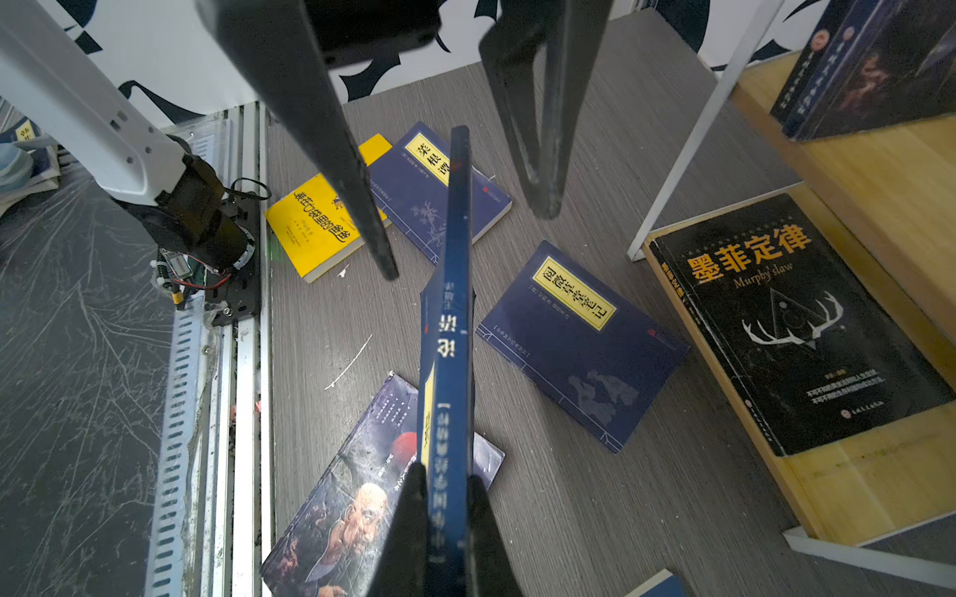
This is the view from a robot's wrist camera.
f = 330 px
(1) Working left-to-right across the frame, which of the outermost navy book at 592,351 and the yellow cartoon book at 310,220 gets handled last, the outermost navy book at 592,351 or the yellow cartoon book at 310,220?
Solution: the outermost navy book
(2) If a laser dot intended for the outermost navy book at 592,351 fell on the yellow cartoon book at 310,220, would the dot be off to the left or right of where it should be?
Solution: left
